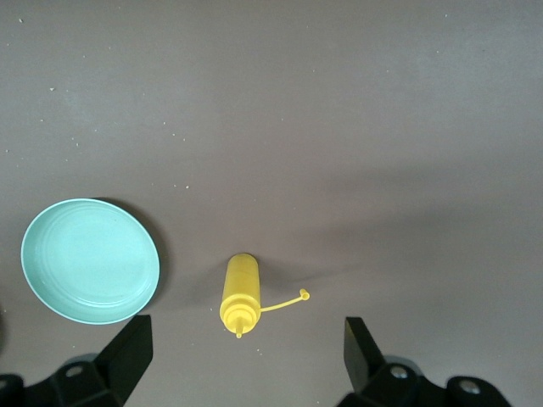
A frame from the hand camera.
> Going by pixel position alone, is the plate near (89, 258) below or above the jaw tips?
above
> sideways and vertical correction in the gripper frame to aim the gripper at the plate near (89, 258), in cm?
27 centimetres left, 6 centimetres down
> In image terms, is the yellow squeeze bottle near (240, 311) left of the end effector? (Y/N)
Y
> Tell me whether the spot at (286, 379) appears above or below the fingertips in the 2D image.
below
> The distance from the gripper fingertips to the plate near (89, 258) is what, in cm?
43 centimetres
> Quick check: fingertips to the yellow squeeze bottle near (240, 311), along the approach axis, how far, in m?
0.20 metres
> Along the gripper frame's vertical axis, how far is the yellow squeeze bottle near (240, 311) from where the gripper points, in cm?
8 centimetres down
